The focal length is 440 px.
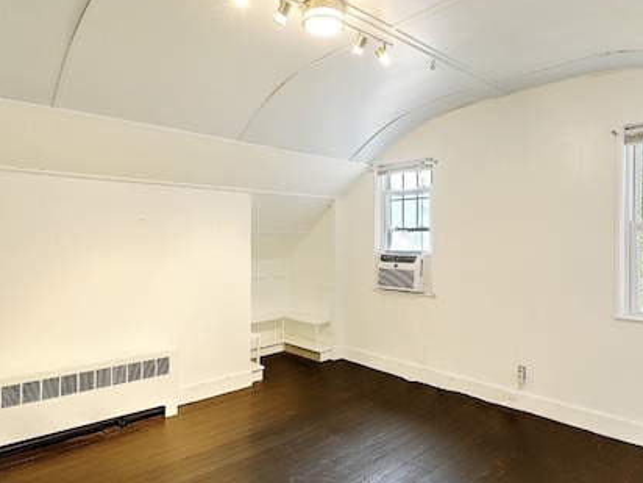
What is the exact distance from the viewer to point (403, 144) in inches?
173

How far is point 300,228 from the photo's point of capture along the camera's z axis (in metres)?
5.23

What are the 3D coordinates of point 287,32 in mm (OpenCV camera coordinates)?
(-183, -1192, 2524)

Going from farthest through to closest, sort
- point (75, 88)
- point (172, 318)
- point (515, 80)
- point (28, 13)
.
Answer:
point (172, 318) → point (515, 80) → point (75, 88) → point (28, 13)

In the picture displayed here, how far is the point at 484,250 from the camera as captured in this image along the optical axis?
3761 mm

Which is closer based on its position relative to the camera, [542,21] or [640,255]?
[542,21]

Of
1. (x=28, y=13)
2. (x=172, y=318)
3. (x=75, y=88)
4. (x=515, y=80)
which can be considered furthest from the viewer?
(x=172, y=318)

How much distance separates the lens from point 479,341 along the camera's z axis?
3.80 metres

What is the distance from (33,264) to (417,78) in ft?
10.1

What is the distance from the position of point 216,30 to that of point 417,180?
8.40 ft

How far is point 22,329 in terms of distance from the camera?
10.5 ft

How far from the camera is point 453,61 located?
2.92m

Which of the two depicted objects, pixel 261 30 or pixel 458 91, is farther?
pixel 458 91

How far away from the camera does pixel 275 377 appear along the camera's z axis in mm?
4495

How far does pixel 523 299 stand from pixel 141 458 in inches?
119

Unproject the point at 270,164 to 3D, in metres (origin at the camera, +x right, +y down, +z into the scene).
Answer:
(-0.44, -0.68, 3.95)

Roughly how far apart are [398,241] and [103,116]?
2.88 metres

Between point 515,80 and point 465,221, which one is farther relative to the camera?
point 465,221

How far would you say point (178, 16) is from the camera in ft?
7.51

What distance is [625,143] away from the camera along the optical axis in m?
2.96

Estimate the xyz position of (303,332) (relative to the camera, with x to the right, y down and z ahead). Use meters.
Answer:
(-0.20, 1.09, 5.32)

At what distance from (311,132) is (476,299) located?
6.72ft

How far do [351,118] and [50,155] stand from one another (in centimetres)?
222
